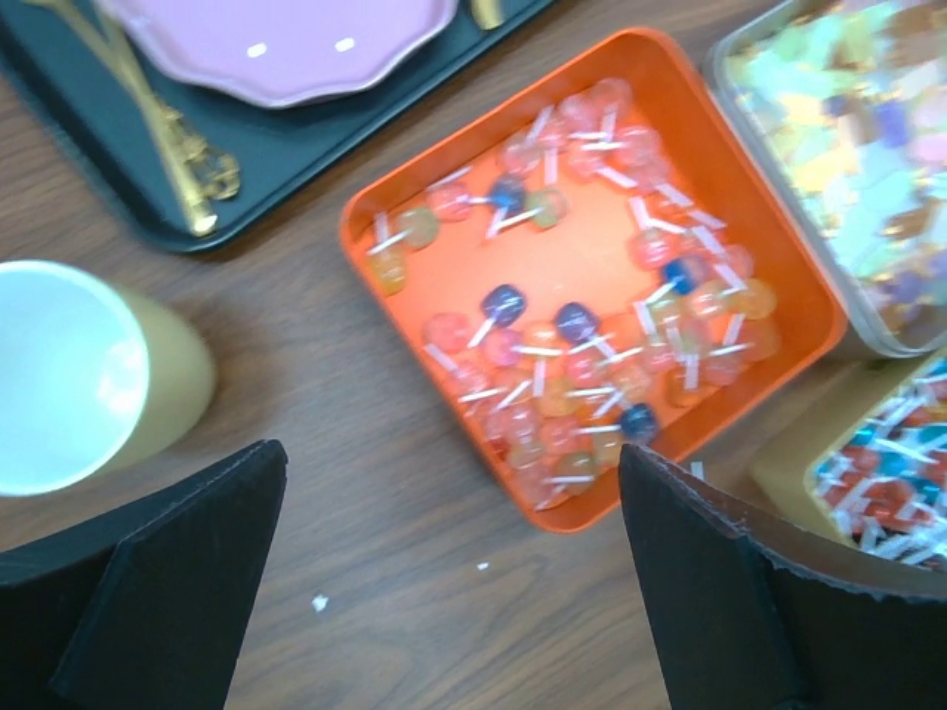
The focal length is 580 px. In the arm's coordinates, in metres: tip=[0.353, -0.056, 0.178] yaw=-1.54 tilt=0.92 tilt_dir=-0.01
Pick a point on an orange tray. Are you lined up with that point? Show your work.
Orange tray: pixel (570, 262)
Spot straight below the gripper: (446, 428)
Error right in the picture ~ 0.068 m
Error up in the picture ~ 0.091 m
Picture right, in the arm's axes = (cos(yaw), sin(yaw)) = (cos(-1.54), sin(-1.54)) = (0.031, -1.000)
Picture up, in the arm's axes = (-sin(yaw), cos(yaw)) = (1.000, 0.031)
Move = error right * picture right + error up * picture up = 0.068 * (0.031, -1.000) + 0.091 * (1.000, 0.031) = (0.093, -0.065) m
New position = tip + move = (0.353, -0.056) + (0.093, -0.065) = (0.446, -0.121) m
Distance to move = sqrt(0.093**2 + (-0.065)**2) = 0.113 m
Lined up (within 0.02 m)? 0.113 >= 0.02, so no
